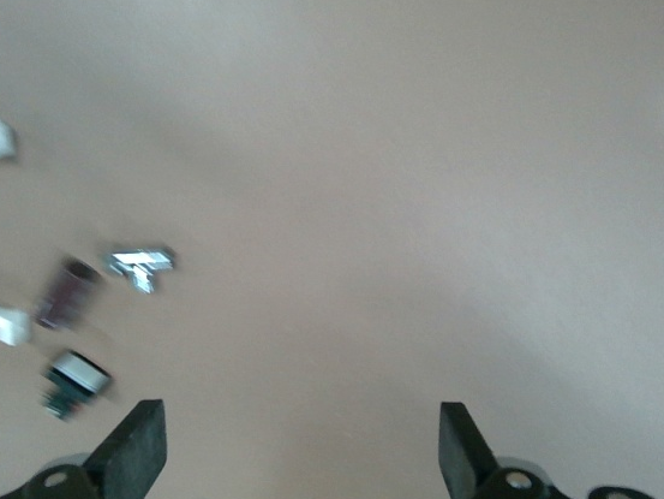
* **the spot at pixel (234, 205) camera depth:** 42.3 cm
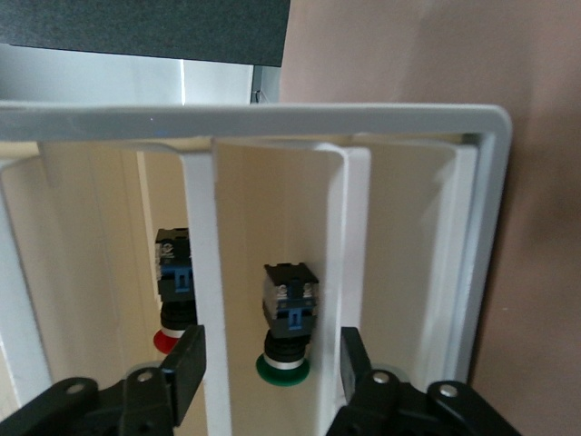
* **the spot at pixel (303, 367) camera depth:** 24.2 cm
